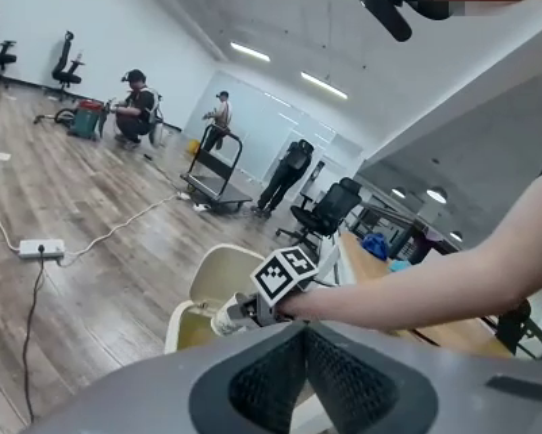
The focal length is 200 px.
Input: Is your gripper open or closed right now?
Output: My gripper looks closed, with its dark finger pads meeting at the tip.
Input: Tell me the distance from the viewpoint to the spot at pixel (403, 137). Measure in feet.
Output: 8.4 feet
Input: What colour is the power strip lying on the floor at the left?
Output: The power strip is white.
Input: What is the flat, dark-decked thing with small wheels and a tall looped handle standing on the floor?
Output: A platform cart
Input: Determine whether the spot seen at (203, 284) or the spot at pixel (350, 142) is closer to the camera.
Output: the spot seen at (203, 284)
